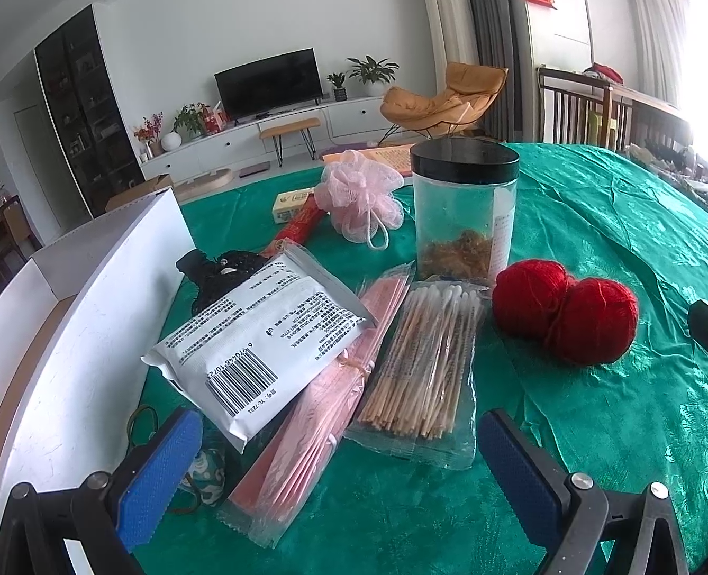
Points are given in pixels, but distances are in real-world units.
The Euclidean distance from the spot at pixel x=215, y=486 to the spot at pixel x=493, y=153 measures 0.29 m.
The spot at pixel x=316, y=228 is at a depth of 0.40 m.
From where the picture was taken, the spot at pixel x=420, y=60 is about 2.39 m away.
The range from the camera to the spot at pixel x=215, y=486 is 0.15 m.
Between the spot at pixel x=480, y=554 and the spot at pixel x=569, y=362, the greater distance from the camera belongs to the spot at pixel x=569, y=362.
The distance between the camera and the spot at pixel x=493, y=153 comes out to 0.21 m.
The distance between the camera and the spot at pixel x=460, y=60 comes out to 2.13 m.
